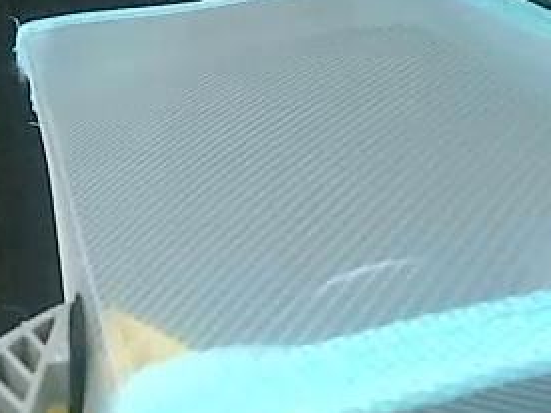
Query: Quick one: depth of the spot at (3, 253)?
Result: Estimated at 27.8 centimeters.
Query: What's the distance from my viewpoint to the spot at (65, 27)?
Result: The spot at (65, 27) sits about 27.9 centimeters away.
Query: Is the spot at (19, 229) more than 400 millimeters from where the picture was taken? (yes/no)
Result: No.
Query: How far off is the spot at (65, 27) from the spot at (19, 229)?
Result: approx 6.5 centimeters
